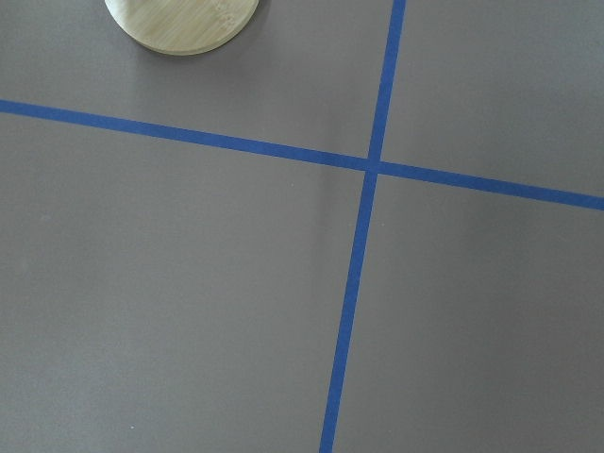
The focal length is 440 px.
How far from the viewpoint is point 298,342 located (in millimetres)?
343

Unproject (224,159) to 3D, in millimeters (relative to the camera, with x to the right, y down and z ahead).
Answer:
(-62, -55, 346)

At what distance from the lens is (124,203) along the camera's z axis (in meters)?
0.35

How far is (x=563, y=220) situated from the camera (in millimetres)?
339

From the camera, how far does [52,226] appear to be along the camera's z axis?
1.142ft

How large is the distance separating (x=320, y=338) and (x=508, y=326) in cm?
14.5

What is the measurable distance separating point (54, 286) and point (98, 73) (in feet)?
0.57

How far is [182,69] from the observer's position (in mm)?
348

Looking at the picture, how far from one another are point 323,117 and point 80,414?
0.30 metres

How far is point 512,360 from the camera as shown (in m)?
0.34

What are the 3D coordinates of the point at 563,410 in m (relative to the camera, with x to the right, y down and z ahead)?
(0.202, 0.140, 0.337)

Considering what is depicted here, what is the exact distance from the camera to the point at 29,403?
0.35 metres

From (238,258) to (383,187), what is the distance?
126 millimetres

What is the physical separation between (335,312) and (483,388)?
0.420 feet

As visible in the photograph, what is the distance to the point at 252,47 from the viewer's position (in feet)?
1.14

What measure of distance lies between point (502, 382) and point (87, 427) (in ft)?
1.07

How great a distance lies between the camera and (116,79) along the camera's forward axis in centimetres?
34.9

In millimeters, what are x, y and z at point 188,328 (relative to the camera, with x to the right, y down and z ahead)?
(-90, 78, 344)
